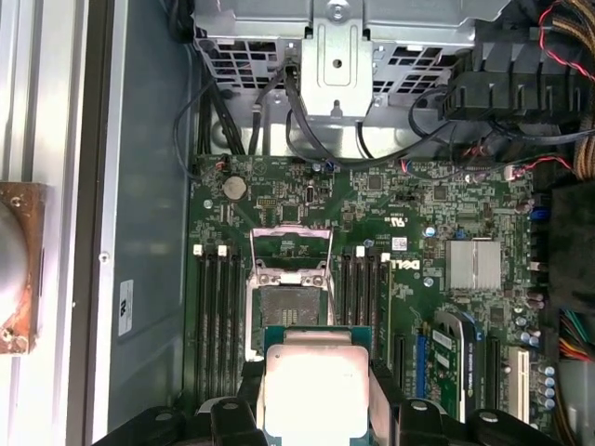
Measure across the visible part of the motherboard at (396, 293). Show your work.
Actual size ≈ 29.8 cm
Opposite edges: (186, 285), (526, 298)
Apparent size = √((526 − 186)² + (298 − 285)²) = 340 px
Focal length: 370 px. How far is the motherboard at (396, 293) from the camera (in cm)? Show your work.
Depth = focal length × actual size ÷ apparent size = 370 × 29.8 ÷ 340 = 32.4 cm
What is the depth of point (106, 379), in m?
0.17
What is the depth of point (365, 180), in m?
0.33
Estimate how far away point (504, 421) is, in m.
0.10
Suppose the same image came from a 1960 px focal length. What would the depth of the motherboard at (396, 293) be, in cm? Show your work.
Depth = focal length × actual size ÷ apparent size = 1960 × 29.8 ÷ 340 = 171.8 cm
